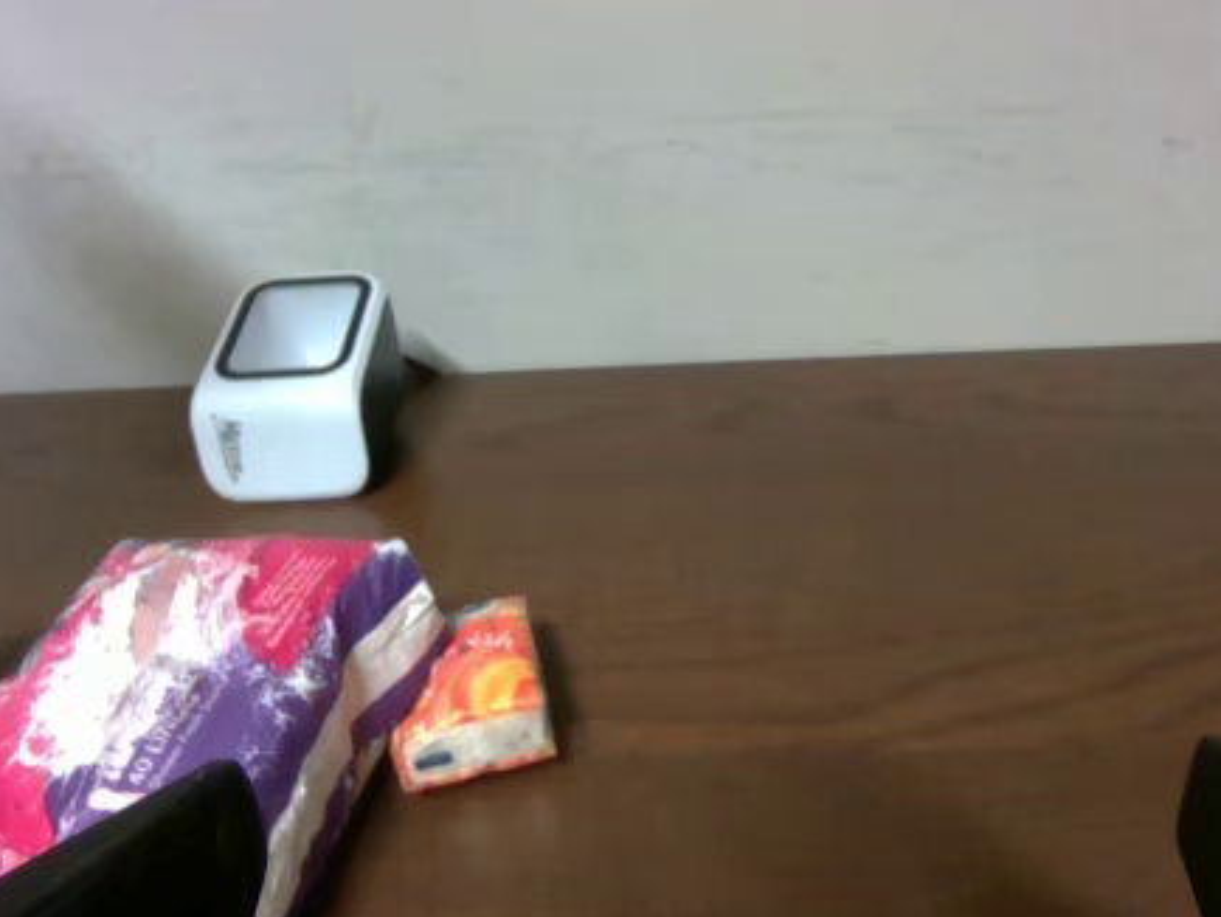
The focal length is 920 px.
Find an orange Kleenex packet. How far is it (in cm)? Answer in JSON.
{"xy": [476, 732], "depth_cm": 29.6}
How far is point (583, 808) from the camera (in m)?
0.301
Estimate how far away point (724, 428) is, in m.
0.528
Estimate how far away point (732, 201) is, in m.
0.556
